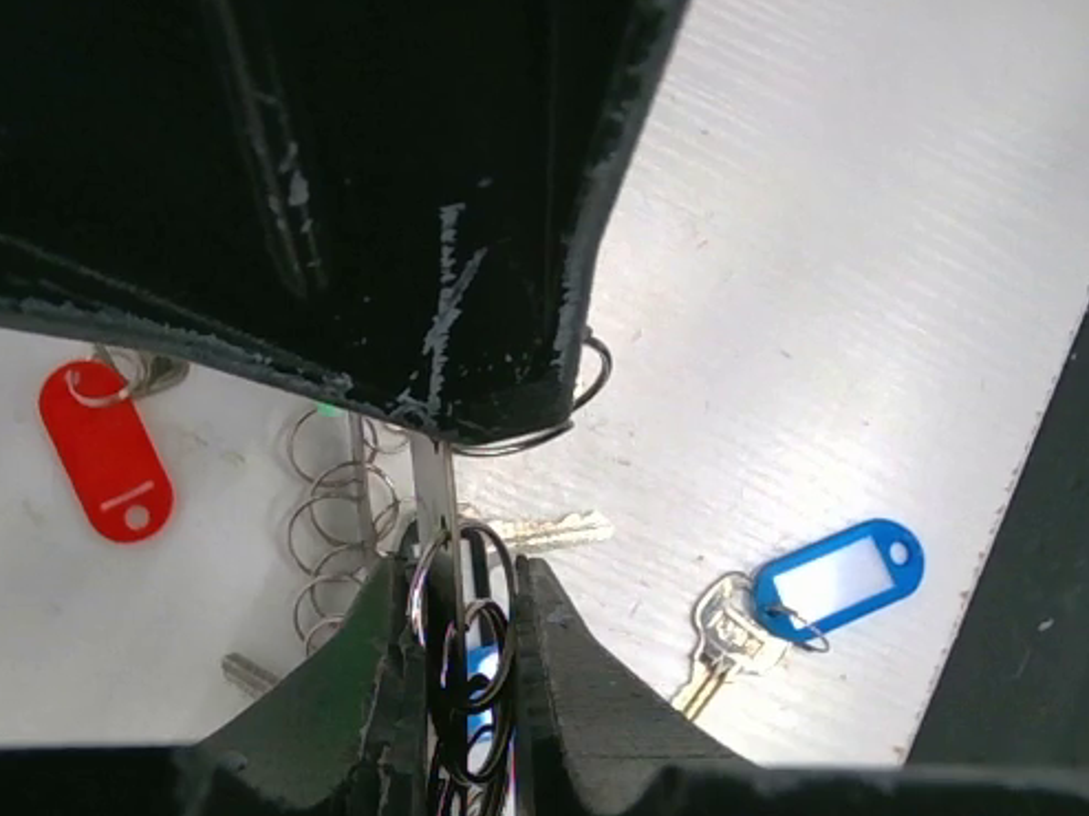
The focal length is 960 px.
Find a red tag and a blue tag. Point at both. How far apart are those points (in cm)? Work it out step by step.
Red tag: pixel (89, 417), depth ≈ 25.4 cm
Blue tag: pixel (849, 574), depth ≈ 25.6 cm
Difference across the image ≈ 20.7 cm
Depth difference = 25.6 − 25.4 = 0.2 cm
Straight-line distance = √(difference across the image² + depth difference²) = √(20.7² + 0.2²) = 20.7 cm
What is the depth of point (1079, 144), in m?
0.275
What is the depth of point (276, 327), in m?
0.083
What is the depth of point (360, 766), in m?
0.071
